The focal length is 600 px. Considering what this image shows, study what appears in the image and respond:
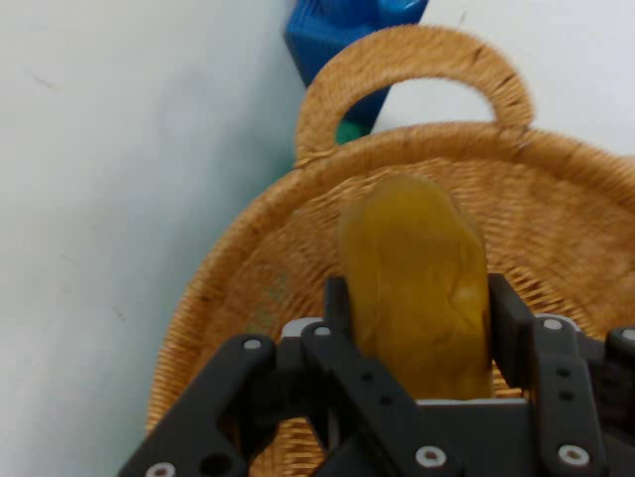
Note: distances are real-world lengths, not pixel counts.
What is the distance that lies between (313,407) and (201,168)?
35.4 centimetres

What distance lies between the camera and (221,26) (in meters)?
0.45

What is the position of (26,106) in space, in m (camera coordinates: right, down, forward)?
(-0.158, -0.071, 0.329)

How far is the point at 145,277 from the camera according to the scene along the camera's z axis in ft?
1.49

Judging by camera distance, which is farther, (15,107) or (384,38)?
(15,107)

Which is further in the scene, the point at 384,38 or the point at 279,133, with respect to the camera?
the point at 279,133

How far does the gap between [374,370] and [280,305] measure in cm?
20.1

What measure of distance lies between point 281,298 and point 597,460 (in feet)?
0.77

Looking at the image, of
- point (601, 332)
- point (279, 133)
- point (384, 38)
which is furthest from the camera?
point (279, 133)

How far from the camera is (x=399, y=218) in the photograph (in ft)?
0.56

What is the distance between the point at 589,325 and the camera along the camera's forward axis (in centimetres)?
29.4

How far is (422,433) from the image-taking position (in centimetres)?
9.8

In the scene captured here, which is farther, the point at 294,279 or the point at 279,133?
the point at 279,133

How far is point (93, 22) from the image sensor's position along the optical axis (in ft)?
1.16

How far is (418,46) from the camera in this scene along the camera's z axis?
238 millimetres

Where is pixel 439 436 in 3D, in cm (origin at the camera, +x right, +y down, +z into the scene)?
(1.9, 3.2, 9.7)

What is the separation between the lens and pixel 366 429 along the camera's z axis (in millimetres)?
103

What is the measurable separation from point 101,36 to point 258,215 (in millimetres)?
169

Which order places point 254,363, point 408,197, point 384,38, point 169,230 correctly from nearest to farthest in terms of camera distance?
point 254,363 < point 408,197 < point 384,38 < point 169,230

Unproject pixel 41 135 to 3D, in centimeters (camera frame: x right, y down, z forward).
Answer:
(-15.6, -5.8, 34.2)

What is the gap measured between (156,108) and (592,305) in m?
0.30

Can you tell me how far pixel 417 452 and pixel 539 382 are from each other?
3.3cm

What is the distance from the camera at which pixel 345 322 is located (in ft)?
0.51
